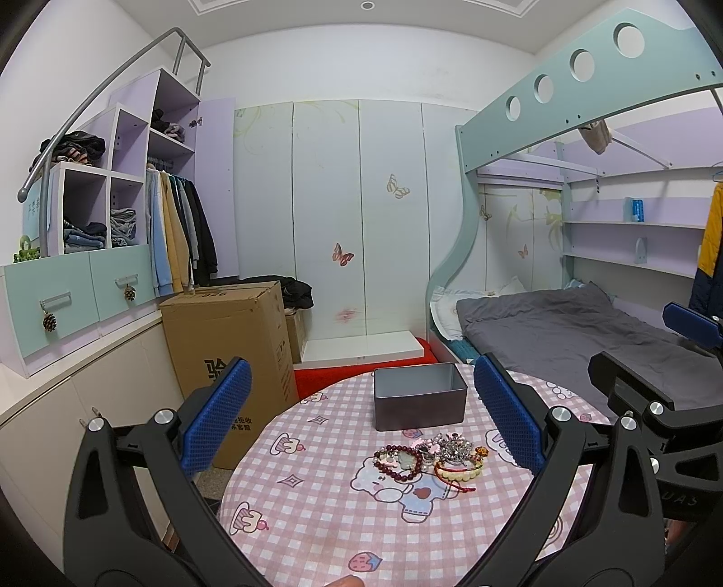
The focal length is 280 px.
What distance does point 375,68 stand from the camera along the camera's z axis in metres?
1.440

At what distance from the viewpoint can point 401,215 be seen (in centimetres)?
158.2

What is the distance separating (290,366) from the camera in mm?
1188

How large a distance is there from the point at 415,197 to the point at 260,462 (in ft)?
5.004

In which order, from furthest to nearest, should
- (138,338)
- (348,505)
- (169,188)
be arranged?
1. (169,188)
2. (138,338)
3. (348,505)

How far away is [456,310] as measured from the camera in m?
1.483

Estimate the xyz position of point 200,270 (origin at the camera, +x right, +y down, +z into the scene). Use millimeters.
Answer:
(-842, -41, 1269)

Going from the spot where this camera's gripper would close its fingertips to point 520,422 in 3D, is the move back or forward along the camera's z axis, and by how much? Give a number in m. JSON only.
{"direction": "back", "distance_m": 0.062}

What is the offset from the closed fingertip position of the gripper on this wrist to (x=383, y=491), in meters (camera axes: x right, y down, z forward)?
(0.024, 0.222, 0.134)

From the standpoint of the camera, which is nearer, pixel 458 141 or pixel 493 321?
pixel 493 321

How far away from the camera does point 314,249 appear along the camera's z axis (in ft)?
5.151

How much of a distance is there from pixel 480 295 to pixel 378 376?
138.5 cm

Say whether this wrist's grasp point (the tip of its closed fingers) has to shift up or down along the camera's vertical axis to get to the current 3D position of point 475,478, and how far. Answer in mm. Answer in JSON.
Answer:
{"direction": "down", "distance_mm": 216}

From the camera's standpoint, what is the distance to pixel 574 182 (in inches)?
60.56

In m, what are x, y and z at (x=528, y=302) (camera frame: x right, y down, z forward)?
(0.917, 0.137, 1.360)

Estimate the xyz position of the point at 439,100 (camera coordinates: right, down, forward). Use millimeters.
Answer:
(490, -1150, 1506)

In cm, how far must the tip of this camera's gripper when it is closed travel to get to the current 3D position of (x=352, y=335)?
156.8

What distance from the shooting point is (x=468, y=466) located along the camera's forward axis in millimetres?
287

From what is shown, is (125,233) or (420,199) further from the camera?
(420,199)

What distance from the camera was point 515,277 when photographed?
66.68 inches

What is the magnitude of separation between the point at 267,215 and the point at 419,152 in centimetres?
96.6

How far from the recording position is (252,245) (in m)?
1.527

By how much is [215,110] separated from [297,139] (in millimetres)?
571

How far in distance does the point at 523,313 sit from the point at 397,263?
78.0 cm

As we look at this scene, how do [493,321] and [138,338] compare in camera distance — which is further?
[493,321]

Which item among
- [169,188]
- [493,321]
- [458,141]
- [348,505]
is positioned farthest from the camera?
[458,141]

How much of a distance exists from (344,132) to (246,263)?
0.961m
